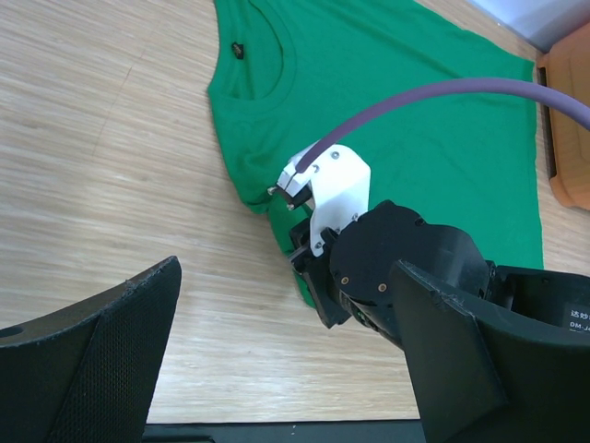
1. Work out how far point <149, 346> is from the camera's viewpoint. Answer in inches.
5 inches.
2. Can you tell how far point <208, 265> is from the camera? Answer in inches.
14 inches.
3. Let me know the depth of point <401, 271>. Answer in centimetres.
13 centimetres.
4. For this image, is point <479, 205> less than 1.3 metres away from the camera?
Yes.
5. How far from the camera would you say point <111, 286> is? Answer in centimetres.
32 centimetres.
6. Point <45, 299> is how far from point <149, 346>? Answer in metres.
0.25 metres.
